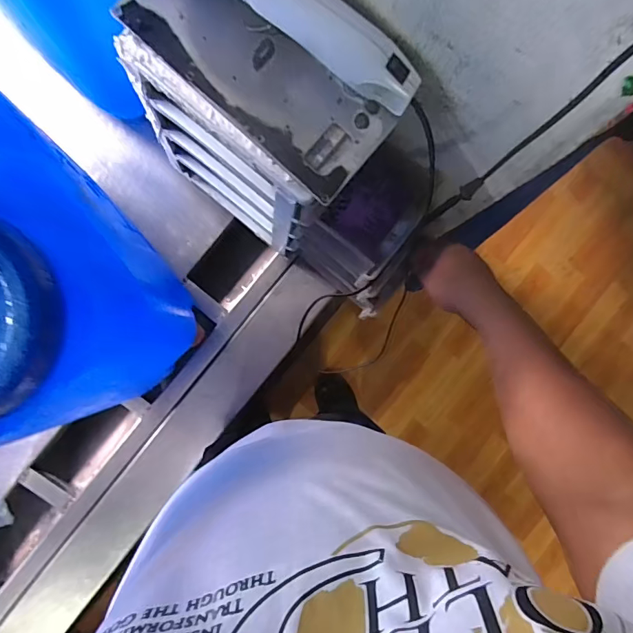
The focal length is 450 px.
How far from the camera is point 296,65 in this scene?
1.449 ft

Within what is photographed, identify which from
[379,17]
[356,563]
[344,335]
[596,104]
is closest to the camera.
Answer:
[356,563]

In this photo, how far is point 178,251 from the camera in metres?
0.678

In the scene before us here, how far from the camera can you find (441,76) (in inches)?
16.58

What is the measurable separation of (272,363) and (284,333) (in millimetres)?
50

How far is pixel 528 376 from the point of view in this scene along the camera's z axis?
37.1 centimetres

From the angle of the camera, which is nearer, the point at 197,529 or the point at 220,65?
the point at 197,529

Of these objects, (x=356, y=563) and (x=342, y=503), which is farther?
(x=342, y=503)

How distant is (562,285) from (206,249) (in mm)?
1157

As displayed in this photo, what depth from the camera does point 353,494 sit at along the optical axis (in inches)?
11.08

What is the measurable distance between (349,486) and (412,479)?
0.053 meters

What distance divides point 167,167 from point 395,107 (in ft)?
1.215

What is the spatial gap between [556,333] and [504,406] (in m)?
1.157

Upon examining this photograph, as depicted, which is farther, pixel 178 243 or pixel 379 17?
pixel 178 243

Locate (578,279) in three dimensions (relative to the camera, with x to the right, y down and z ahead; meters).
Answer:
(0.813, -0.100, 1.392)

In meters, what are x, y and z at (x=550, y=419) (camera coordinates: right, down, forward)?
(0.187, 0.084, 0.344)

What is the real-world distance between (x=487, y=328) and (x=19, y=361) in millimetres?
368

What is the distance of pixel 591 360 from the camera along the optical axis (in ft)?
4.581

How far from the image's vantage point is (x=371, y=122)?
44.5 cm

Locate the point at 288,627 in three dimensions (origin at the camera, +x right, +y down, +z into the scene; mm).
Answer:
(-14, 159, 210)

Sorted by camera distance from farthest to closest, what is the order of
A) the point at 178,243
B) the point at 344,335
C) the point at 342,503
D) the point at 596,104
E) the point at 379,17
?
the point at 344,335, the point at 178,243, the point at 379,17, the point at 596,104, the point at 342,503

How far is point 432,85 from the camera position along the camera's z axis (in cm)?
43.7

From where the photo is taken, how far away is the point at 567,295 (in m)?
1.391
